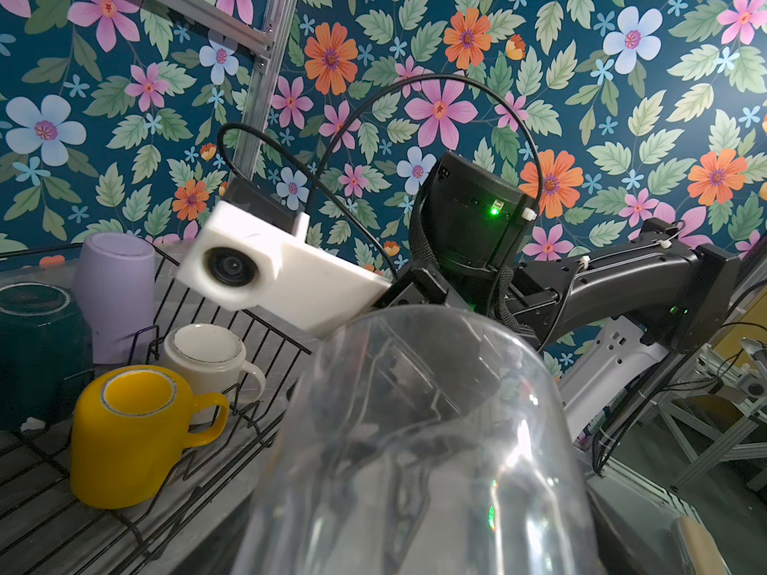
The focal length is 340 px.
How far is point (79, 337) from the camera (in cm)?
31.8
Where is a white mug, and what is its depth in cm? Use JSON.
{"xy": [203, 351], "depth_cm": 38.0}
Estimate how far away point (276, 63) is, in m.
0.71
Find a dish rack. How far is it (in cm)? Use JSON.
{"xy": [44, 551], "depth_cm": 28.0}
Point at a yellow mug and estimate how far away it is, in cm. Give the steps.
Location: (139, 403)
Edges: (92, 382), (170, 468)
Size in pixels = √((170 − 92)² + (468 − 382)²) = 116 px
Actual size ≈ 9.6 cm
Depth = focal length × actual size ÷ size in pixels = 340 × 9.6 ÷ 116 = 28.1 cm
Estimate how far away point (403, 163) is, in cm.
72.4
